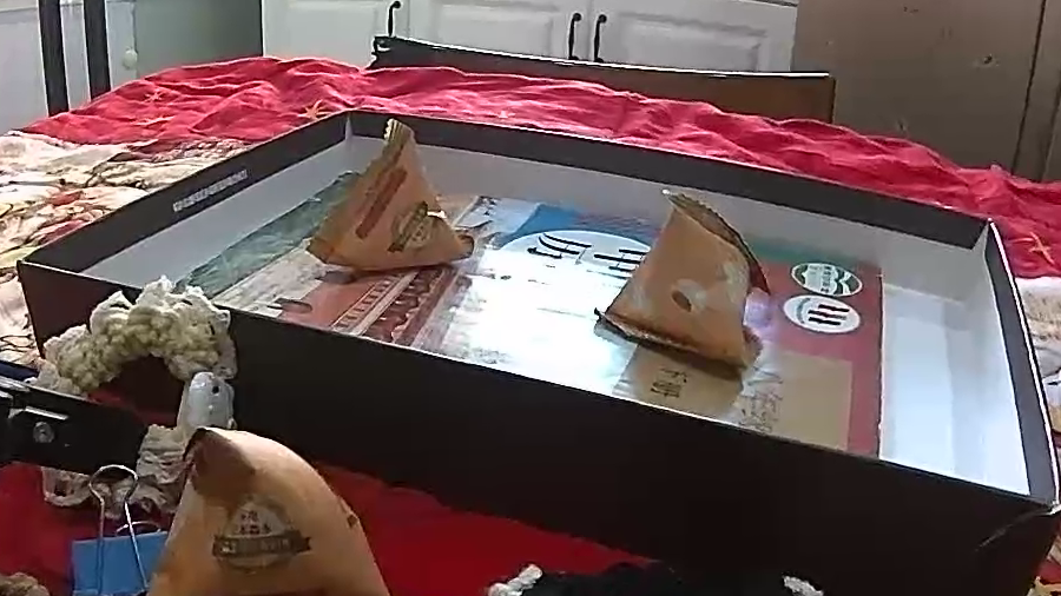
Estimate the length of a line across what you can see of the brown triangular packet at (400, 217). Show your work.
Real span ~ 5.0 cm
Endpoints: (353, 186), (459, 258)
Apparent span = sqrt((459 - 353)**2 + (258 - 186)**2) = 128 px
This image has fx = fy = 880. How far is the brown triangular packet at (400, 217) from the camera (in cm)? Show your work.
Distance = focal length * real span / apparent span = 880 * 5.0 / 128 = 34.4 cm
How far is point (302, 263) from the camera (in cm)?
34.2
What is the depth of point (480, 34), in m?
1.845
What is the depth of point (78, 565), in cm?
19.0
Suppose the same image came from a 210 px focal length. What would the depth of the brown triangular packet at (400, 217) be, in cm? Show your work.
Distance = focal length * real span / apparent span = 210 * 5.0 / 128 = 8.2 cm
